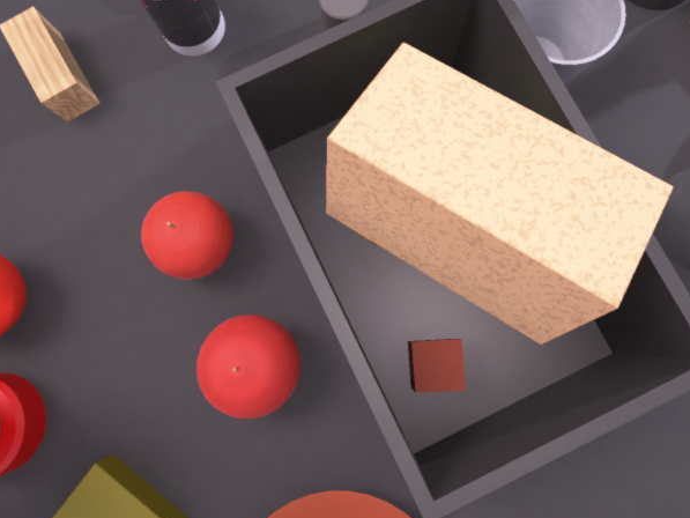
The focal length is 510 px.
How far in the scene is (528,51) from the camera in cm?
32.6

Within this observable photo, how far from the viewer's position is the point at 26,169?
454mm

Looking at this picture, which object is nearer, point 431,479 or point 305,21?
point 431,479

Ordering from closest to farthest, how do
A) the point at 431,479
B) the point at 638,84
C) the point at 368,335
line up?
the point at 431,479 < the point at 368,335 < the point at 638,84

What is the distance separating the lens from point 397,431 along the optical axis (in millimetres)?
294

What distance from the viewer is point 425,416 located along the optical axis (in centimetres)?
40.7

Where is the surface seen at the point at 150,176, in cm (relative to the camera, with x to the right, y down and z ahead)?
(-17.2, -7.3, 44.9)

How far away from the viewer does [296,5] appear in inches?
18.45

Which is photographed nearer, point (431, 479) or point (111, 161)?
point (431, 479)

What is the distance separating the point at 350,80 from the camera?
392 mm

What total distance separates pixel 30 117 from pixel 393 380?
401mm

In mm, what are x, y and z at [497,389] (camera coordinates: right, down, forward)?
(124, 105, 408)

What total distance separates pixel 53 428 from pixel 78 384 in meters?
0.04

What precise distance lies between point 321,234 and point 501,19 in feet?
0.69

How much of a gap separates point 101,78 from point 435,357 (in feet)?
1.27

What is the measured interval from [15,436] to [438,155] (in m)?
0.38

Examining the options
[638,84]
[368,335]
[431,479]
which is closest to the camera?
[431,479]

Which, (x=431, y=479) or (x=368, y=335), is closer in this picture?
(x=431, y=479)

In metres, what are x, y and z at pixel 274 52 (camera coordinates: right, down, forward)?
(-0.064, -0.189, 0.462)

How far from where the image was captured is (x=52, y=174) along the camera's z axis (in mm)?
453

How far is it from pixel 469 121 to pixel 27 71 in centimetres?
38.0

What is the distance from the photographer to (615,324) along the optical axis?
15.05 inches

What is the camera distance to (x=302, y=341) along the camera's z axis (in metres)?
0.42
